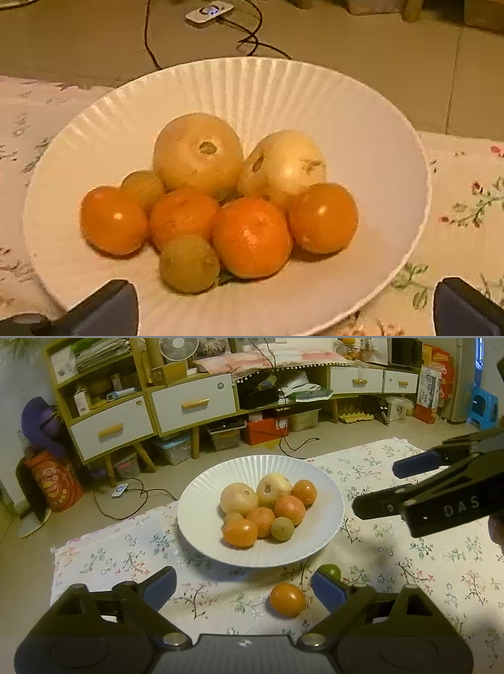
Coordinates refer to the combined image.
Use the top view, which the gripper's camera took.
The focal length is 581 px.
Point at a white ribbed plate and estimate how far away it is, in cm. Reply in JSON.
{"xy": [73, 170], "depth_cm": 31.1}
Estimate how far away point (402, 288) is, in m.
0.275
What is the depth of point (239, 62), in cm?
37.0
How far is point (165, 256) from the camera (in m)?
0.259
